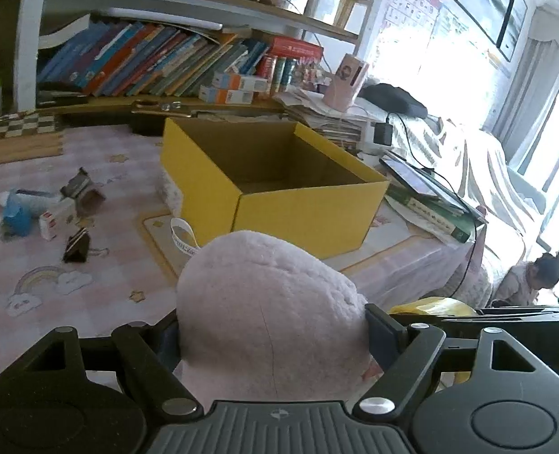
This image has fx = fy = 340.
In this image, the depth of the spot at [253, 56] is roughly 34.8 inches.
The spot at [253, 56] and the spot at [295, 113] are 8.4 inches apart.
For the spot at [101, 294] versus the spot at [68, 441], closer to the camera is the spot at [68, 441].
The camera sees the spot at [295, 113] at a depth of 35.3 inches.
